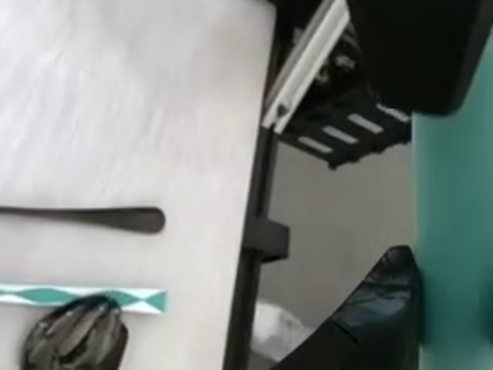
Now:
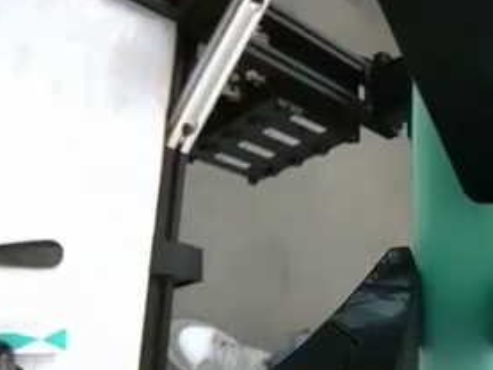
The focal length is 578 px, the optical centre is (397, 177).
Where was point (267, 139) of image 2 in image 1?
[352, 125]
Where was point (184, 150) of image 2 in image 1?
[277, 130]
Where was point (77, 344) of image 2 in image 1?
[174, 307]
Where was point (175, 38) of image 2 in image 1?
[274, 21]
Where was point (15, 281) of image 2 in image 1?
[123, 244]
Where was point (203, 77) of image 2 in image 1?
[300, 59]
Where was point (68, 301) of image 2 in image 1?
[169, 265]
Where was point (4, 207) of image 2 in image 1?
[117, 173]
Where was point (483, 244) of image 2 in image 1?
moved
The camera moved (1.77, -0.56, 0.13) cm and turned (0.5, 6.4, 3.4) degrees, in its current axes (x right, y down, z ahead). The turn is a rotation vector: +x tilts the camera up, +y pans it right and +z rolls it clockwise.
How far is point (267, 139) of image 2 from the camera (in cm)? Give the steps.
Match in image 1: (352, 125)
Lens distortion: small
Without the rotation = (352, 125) rotated by (-0.5, -6.4, -3.4) degrees = (283, 134)
Shift in x = 283 - 267 = 16 px
Pixels from centre = 283 - 397 = -114 px
Depth = (focal length * move right - pixels from centre * move ahead) / shift = (578 * 1.77 - (-114) * 0.13) / 16 = (1023.06 - (-14.82)) / 16 = 1037.88 / 16 = 64.9 cm
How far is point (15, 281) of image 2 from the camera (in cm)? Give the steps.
Match in image 1: (123, 244)
Lens distortion: too large to triangulate
Depth ~ 33.2 cm
